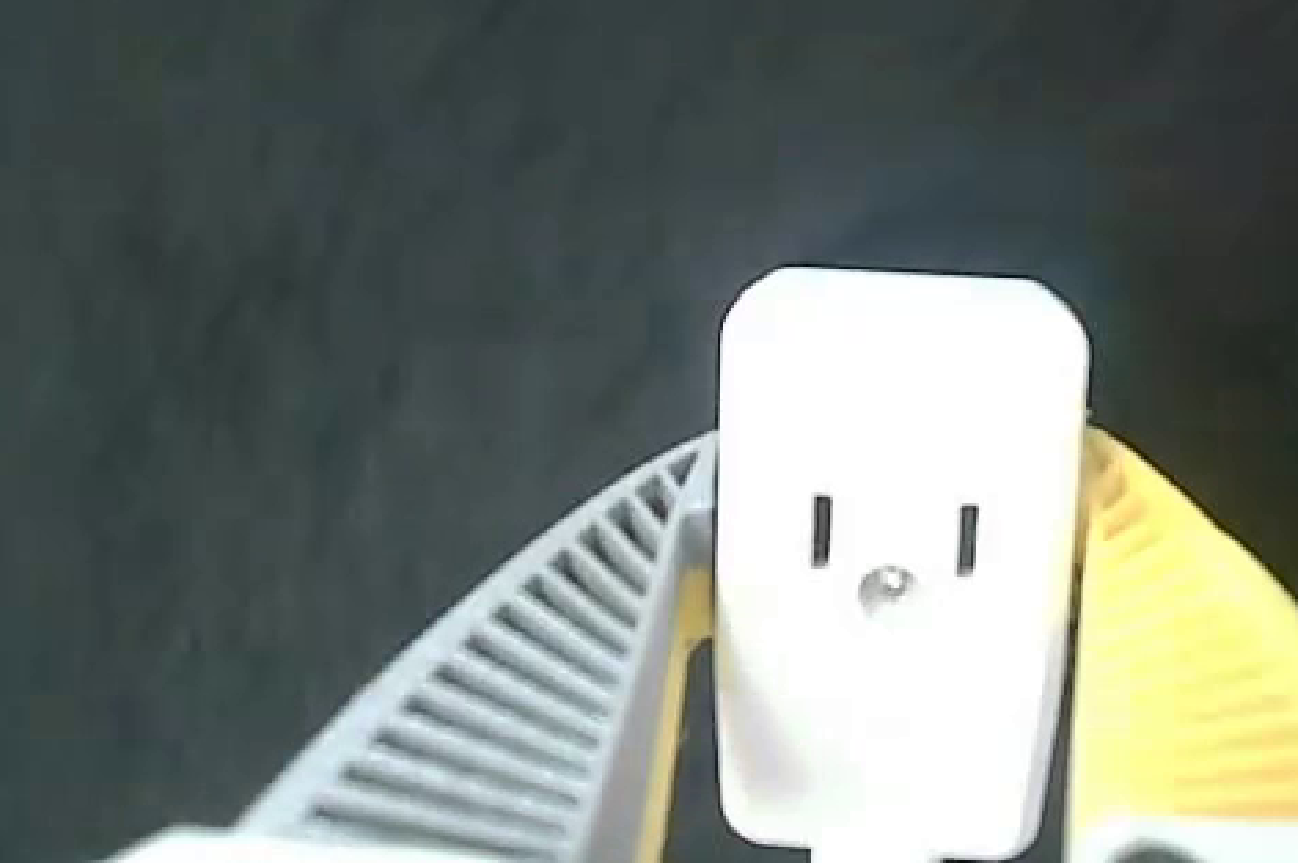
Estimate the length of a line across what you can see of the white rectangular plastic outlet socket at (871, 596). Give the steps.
Physical span ≈ 3.0 cm
Edge pixels: (716, 590), (1071, 604)
Apparent span = √((1071 − 716)² + (604 − 590)²) = 355 px
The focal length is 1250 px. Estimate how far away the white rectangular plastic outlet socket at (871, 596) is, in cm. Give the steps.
Distance from the camera = focal length × physical span / apparent span = 1250 × 3.0 / 355 = 10.6 cm
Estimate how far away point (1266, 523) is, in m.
0.120
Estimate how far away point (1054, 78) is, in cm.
11.5
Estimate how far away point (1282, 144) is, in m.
0.114
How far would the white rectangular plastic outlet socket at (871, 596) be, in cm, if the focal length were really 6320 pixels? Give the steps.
Distance from the camera = focal length × physical span / apparent span = 6320 × 3.0 / 355 = 53.4 cm
